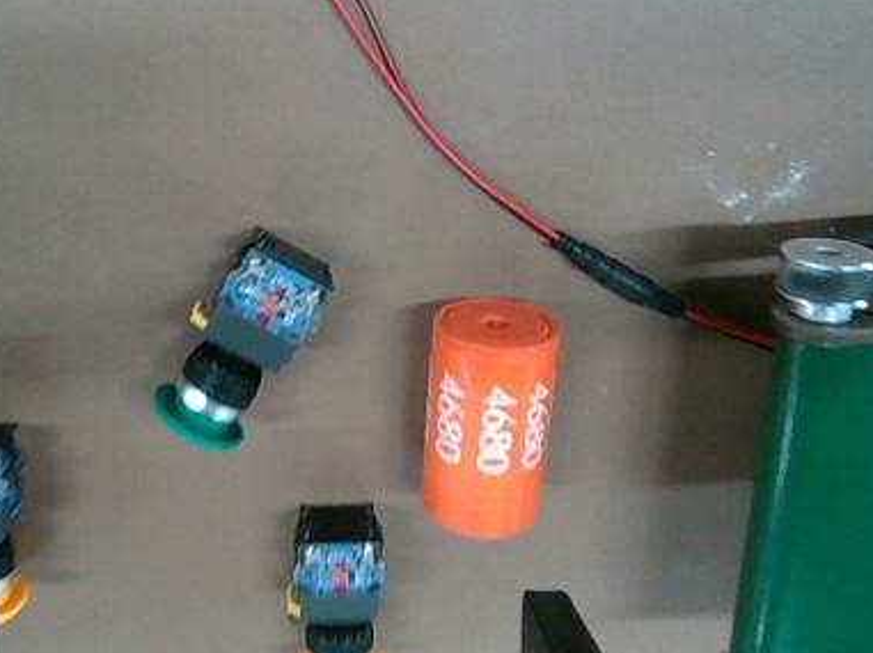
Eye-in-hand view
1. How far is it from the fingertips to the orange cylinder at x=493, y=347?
16.4 centimeters.
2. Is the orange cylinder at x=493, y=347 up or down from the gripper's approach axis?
Up.
